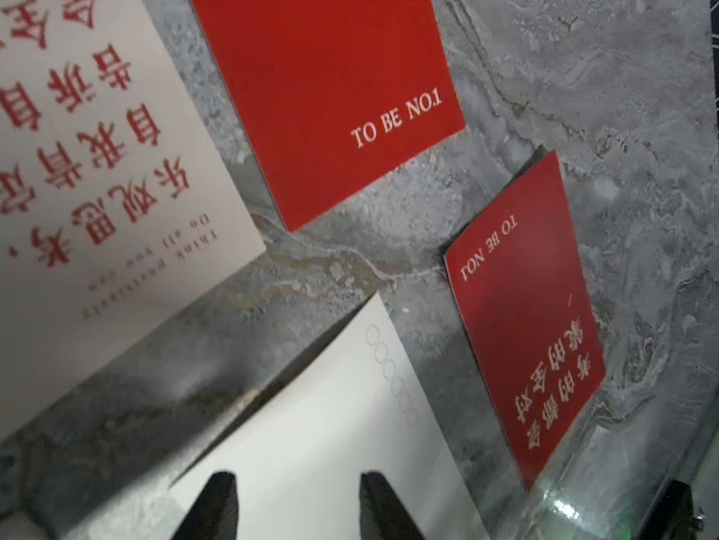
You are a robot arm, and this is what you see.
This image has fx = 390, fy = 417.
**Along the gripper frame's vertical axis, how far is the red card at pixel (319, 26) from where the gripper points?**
10.0 cm up

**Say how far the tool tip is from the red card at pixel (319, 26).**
13.2 cm

